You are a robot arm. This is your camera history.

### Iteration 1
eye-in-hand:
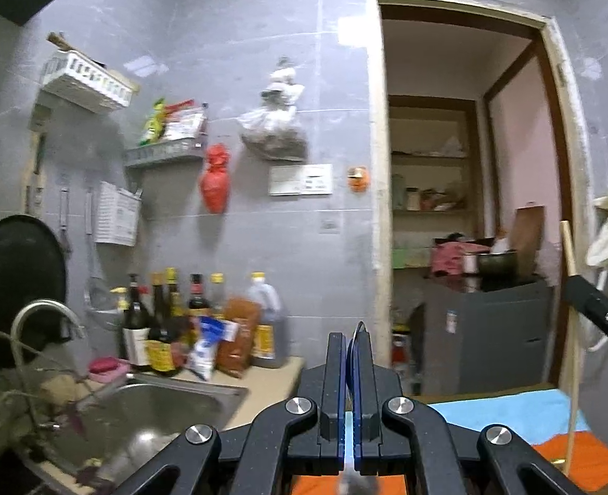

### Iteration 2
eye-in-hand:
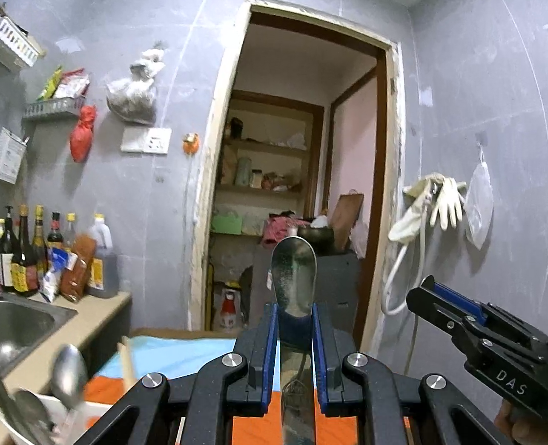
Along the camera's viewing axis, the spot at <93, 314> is 54.1 centimeters out.
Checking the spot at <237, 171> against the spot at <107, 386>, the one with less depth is the spot at <107, 386>.
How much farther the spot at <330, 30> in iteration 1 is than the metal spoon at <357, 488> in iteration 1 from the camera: 66.7 centimeters.
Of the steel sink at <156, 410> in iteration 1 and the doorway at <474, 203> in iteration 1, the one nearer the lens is the steel sink.
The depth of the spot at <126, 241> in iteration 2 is 76.5 centimeters.
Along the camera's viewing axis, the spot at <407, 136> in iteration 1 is 214.6 centimeters out.
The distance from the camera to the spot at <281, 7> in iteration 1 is 89.1 centimeters.
